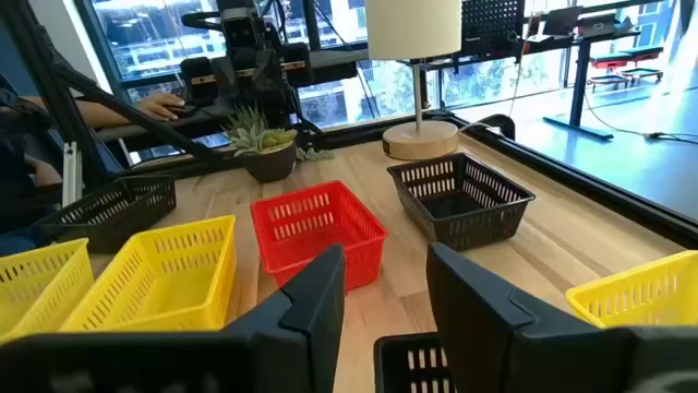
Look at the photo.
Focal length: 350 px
**Question:** Quick one: is the red basket near column 316, row 217 leftward of the tool tip?
**Answer:** Yes.

**Question:** Which direction and how far sideways to align the fingertips with the black basket near column 464, row 203?
**Answer:** 13.5 cm right.

**Question:** find the forward offset of the red basket near column 316, row 217 from the fingertips along the tool axis
**Answer:** Approximately 31.5 cm.

**Question:** How much more forward travel do the fingers need to be level with the black basket near column 464, row 203?
**Answer:** Approximately 34.0 cm.

